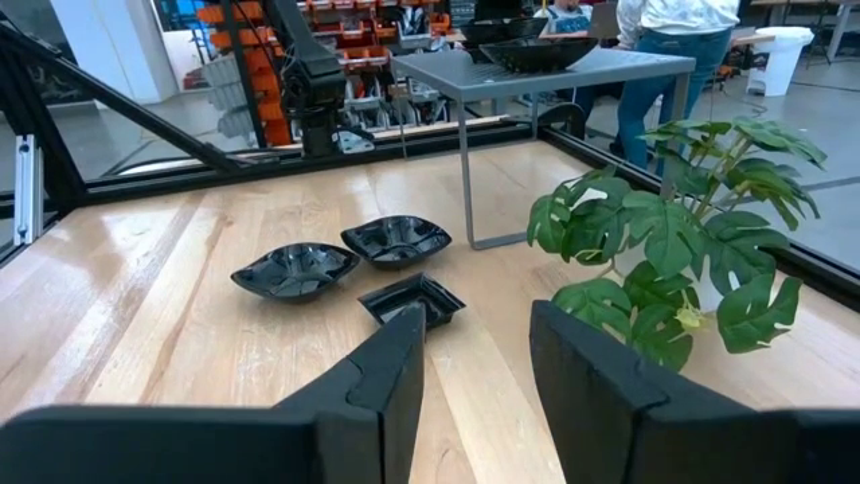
Would swinging the camera right bring the glossy black plate located at (x=300, y=269) closer to the middle of the image? Format: JSON
Answer:
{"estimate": "no"}
Before grasping, the arm should get the glossy black plate located at (x=300, y=269) into the image centre. Should the camera yaw right or left? Format: JSON
Answer:
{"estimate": "left"}
